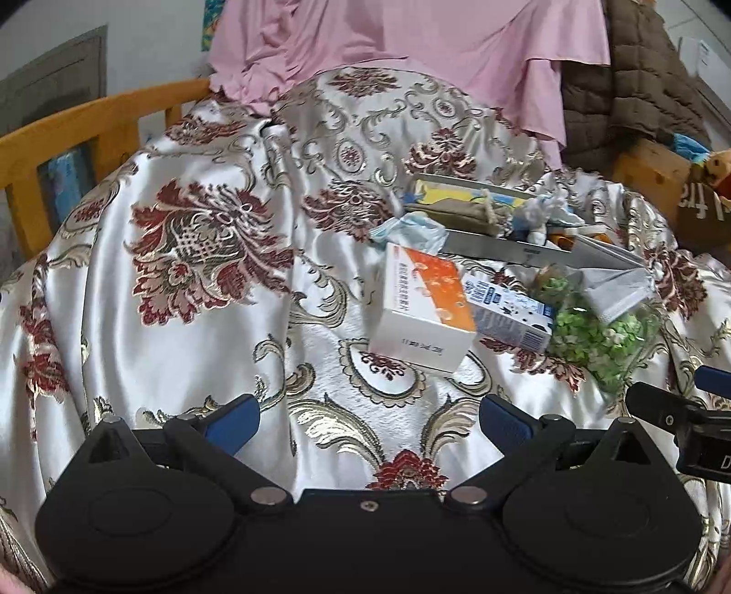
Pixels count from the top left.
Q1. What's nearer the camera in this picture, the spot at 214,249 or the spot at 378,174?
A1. spot at 214,249

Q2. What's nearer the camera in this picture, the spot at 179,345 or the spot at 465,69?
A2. spot at 179,345

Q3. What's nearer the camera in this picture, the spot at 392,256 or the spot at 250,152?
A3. spot at 392,256

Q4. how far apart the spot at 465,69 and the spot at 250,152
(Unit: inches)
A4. 36.5

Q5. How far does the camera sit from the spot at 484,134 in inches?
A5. 26.1

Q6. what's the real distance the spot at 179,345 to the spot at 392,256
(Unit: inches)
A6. 8.4

